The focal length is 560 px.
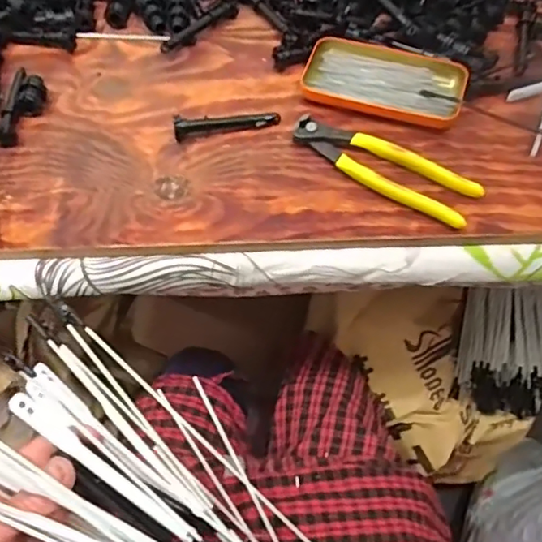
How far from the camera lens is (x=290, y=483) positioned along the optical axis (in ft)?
1.77

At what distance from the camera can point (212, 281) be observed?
1.542ft

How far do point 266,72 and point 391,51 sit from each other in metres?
0.12

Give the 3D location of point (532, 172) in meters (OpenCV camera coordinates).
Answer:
(0.226, -0.085, 0.485)

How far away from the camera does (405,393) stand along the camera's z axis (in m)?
0.73

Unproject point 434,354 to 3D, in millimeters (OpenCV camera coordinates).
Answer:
(215, 109, 738)

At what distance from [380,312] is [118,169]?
0.40 metres

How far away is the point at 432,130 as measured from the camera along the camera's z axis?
0.51 m

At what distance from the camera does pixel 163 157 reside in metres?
0.49

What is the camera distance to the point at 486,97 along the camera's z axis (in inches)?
20.29

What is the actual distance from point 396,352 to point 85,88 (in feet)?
1.59

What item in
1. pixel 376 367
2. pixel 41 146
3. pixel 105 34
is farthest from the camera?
pixel 376 367

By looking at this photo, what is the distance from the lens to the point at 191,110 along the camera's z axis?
0.52m

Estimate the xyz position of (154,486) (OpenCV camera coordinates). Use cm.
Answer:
(-7.6, 14.1, 36.8)

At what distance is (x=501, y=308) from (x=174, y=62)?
510 mm

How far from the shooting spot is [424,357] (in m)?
0.73

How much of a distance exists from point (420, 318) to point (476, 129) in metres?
0.30

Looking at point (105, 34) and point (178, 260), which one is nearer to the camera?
point (178, 260)

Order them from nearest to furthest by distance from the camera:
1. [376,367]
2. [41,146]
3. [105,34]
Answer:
1. [41,146]
2. [105,34]
3. [376,367]

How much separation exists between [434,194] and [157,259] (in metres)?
0.23

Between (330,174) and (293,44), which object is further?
(293,44)

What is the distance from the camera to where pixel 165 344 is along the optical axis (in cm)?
78.7

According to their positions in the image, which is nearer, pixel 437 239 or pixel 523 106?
pixel 437 239
